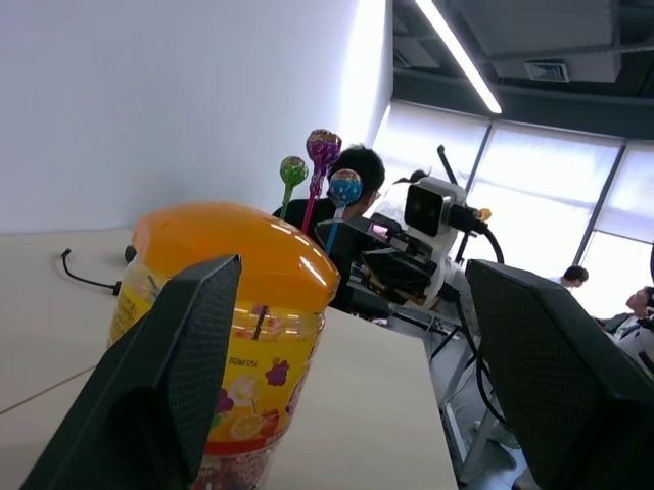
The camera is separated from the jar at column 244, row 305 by 24 centimeters.
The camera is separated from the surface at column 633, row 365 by 6 centimeters.
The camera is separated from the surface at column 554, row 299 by 7 centimeters.
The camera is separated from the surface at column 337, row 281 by 28 centimeters.
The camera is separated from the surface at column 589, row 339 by 6 centimeters.
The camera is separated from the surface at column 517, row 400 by 8 centimeters.
